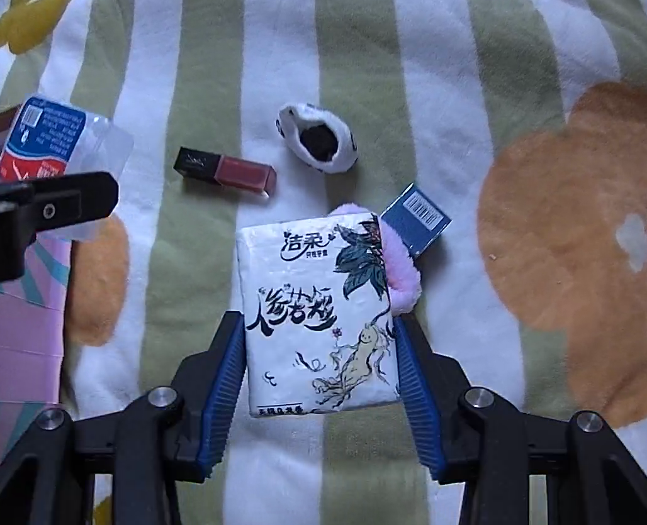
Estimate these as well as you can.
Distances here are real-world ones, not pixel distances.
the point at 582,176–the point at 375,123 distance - 0.160 m
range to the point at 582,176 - 0.229 m
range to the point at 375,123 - 0.256 m
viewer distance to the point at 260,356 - 0.105 m
